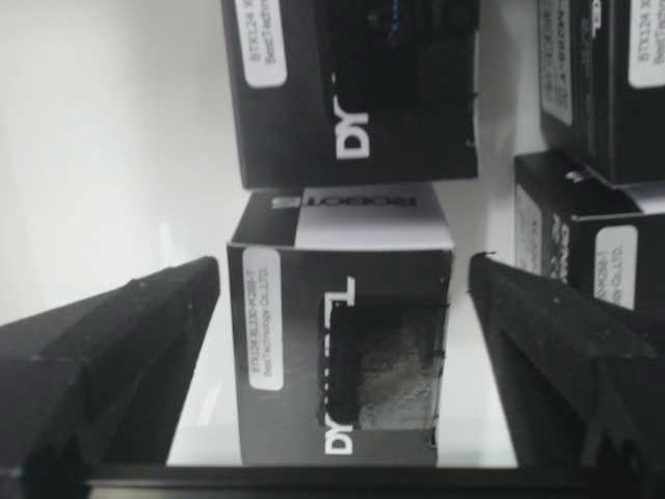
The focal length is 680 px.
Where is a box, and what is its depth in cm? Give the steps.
Position in the image: (340, 270)
Edge pixels: (234, 325), (444, 325)
Size in the image = 444 - 234 = 210 px
True size ~ 4.5 cm
Distance from the camera = focal length * true size / size in the image = 680 * 4.5 / 210 = 14.6 cm
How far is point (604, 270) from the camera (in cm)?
14.3
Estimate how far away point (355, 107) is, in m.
0.129
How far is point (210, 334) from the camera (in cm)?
21.3
